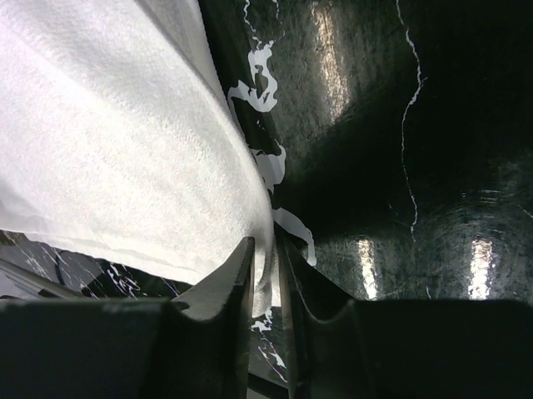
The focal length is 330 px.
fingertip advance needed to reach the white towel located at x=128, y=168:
4.1 centimeters
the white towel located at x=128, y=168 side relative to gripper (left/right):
Left
